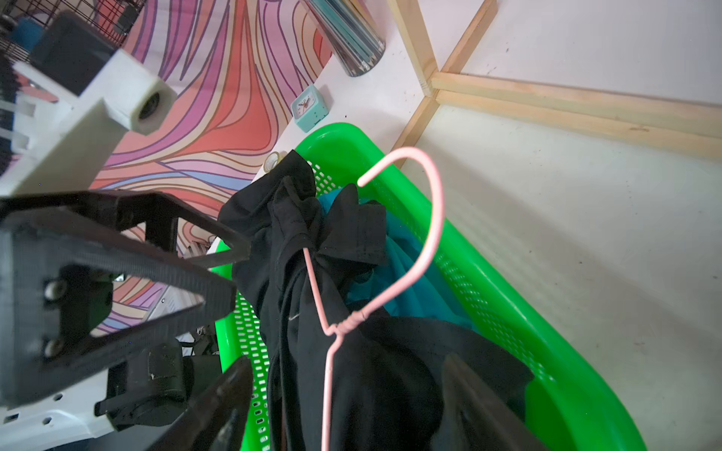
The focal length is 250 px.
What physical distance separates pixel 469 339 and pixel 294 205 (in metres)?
0.20

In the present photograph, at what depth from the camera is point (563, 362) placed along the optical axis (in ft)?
0.45

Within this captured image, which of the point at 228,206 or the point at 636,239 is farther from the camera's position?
the point at 228,206

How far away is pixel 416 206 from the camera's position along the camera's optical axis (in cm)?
21.2

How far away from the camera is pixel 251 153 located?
581 millimetres

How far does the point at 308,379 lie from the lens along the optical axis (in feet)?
0.53

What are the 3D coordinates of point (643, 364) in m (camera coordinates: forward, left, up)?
(0.185, -0.217, -0.095)

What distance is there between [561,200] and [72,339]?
35.3 centimetres

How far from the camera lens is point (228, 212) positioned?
0.34 m

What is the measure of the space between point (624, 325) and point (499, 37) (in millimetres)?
331

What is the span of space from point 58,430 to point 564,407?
437 millimetres

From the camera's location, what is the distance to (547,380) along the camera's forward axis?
0.16m

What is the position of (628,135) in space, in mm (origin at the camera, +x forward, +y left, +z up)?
(220, -244, 73)

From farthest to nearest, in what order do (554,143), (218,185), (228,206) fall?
(218,185)
(228,206)
(554,143)

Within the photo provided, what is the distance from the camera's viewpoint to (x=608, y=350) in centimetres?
19.6

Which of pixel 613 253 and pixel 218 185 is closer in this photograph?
pixel 613 253

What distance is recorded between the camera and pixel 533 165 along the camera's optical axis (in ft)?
0.86

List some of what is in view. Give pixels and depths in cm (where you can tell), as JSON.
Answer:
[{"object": "thin pink wire hanger", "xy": [352, 322]}, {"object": "green basket", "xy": [527, 324], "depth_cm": 15.1}]
